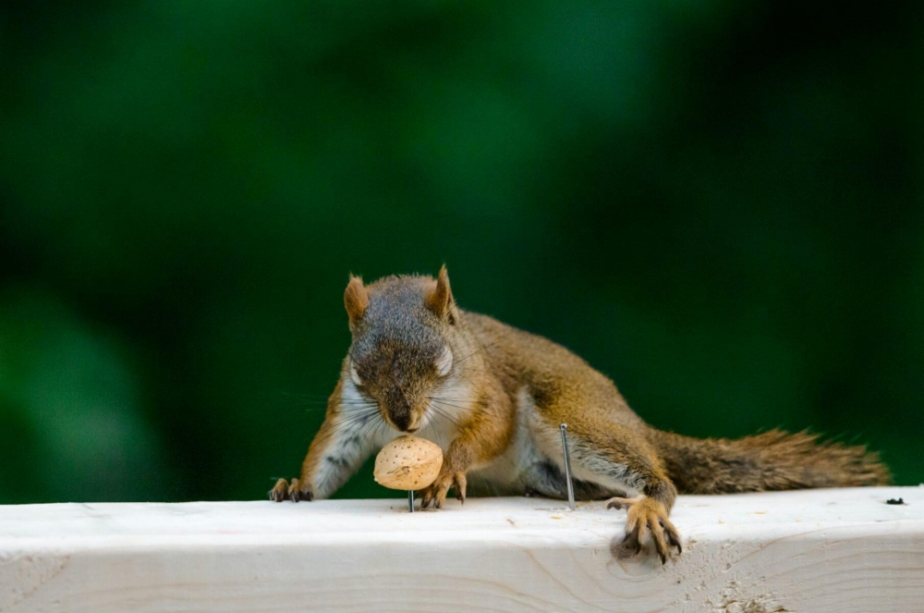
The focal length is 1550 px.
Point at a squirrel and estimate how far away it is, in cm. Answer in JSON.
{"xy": [524, 418], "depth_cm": 64.4}
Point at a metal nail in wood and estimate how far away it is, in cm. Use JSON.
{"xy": [567, 467], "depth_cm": 55.9}
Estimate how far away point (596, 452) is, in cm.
59.8
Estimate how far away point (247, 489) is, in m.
0.763
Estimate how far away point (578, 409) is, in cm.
62.4
